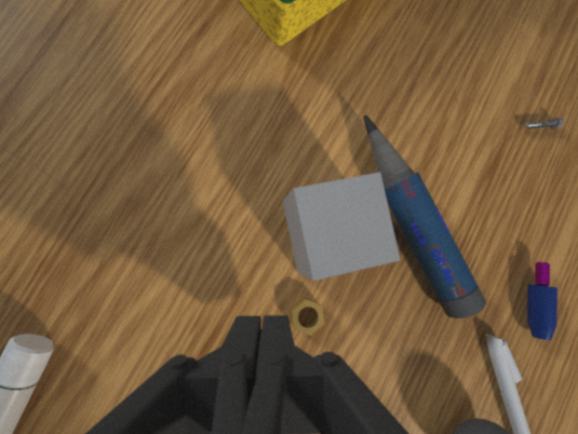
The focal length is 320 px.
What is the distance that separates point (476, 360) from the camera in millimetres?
147

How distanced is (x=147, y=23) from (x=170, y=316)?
126 millimetres

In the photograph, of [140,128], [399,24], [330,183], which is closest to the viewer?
[330,183]

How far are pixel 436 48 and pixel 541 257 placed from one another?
0.12 metres

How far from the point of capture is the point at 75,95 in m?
0.13

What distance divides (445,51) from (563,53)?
68 mm

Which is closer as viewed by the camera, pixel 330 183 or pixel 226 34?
pixel 330 183

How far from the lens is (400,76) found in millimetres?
154

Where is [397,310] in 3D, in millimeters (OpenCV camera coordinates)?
(49, 42, 144)

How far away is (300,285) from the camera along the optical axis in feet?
0.46

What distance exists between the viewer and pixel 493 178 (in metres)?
0.16

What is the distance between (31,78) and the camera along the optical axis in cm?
13.1

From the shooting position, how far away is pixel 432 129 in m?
0.15

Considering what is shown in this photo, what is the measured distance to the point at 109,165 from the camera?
0.434 feet

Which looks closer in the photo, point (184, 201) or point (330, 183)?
point (330, 183)

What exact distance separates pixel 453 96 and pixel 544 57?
0.191ft

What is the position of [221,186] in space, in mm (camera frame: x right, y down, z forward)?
(-29, -13, 138)
